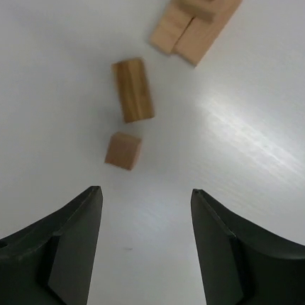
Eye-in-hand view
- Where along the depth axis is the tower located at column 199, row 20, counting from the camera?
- 0.249 m
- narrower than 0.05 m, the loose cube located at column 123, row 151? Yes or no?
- Yes
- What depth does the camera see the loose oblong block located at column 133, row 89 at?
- 0.268 m
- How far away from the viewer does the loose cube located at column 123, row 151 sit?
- 0.281 m
